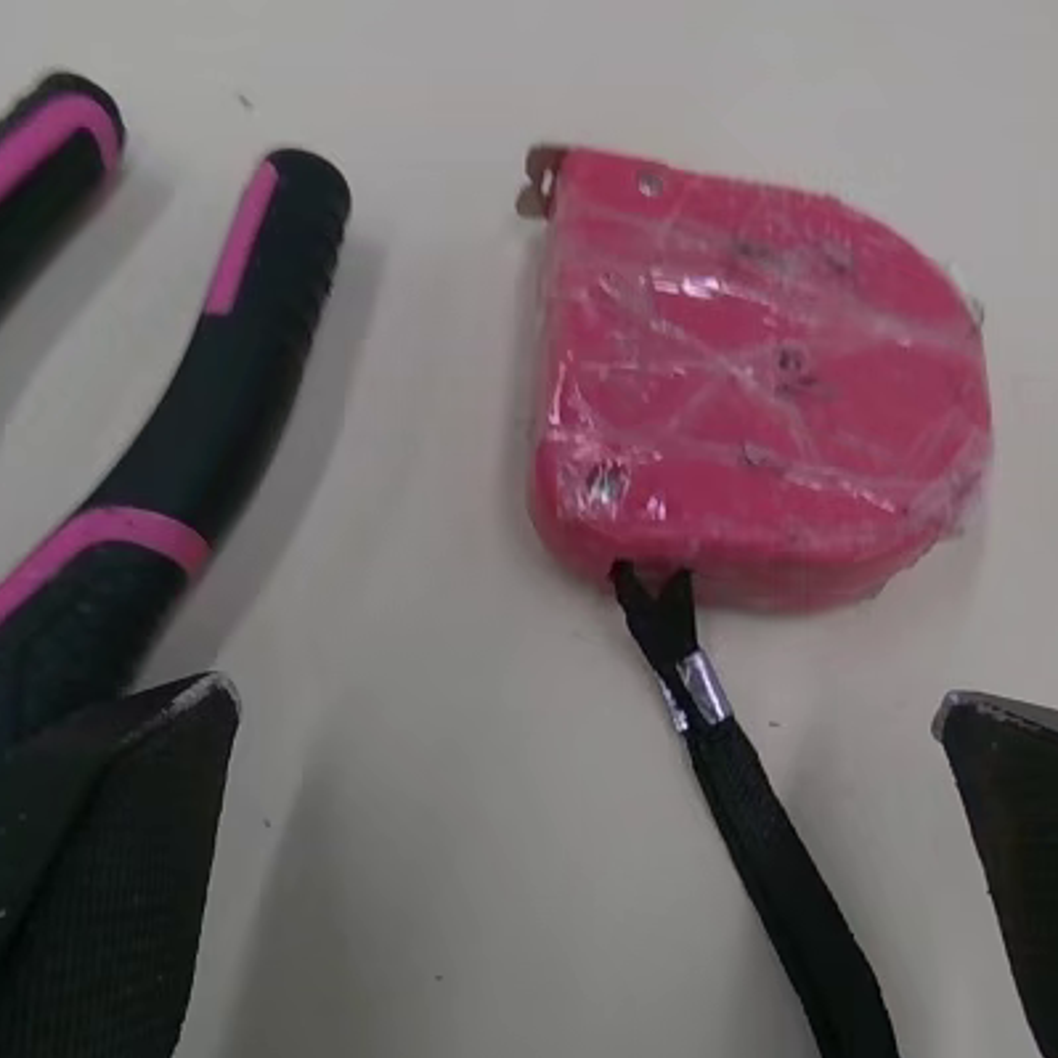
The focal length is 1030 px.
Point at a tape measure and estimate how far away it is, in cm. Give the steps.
Location: (770, 399)
Edges: (539, 371), (986, 399)
Size in the image = √((986 − 539)² + (399 − 371)²) = 448 px
Physical size ≈ 5.7 cm
Depth = focal length × physical size / size in the image = 1030 × 5.7 / 448 = 13.1 cm
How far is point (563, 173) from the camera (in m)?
0.136
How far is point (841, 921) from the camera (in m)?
0.115
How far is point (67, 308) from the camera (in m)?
0.138
